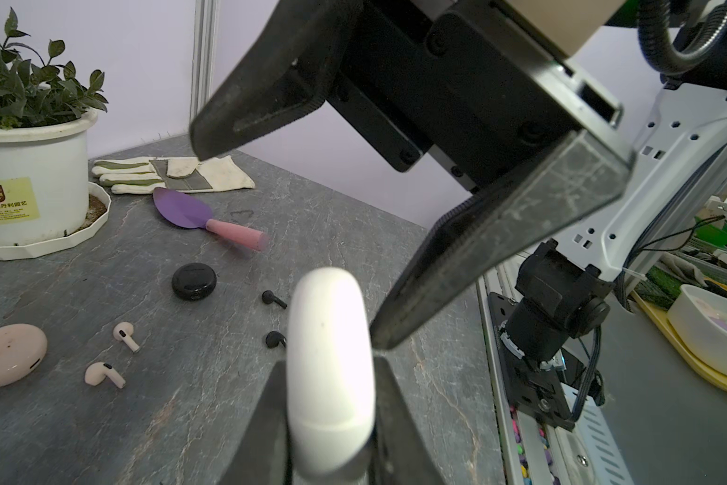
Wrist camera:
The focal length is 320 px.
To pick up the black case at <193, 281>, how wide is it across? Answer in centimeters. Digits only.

5.1

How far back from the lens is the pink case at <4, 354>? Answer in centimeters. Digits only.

25.2

